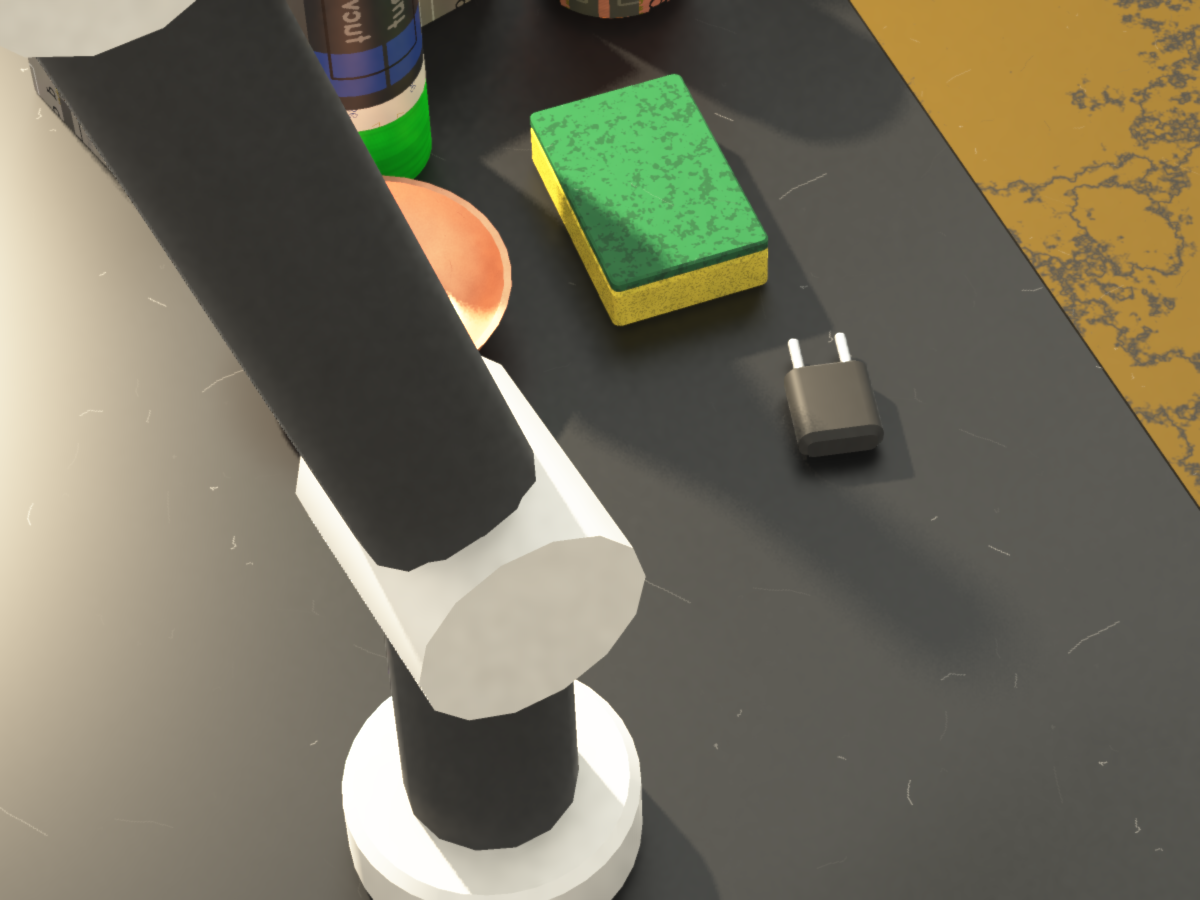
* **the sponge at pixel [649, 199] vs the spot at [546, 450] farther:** the sponge at pixel [649, 199]
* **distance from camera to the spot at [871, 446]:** 1.32 metres
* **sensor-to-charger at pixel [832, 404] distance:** 1.32 metres
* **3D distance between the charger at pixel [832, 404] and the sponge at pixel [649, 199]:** 0.12 metres
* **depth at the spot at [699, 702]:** 1.25 metres
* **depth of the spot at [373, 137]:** 1.39 metres
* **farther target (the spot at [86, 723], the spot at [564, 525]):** the spot at [86, 723]
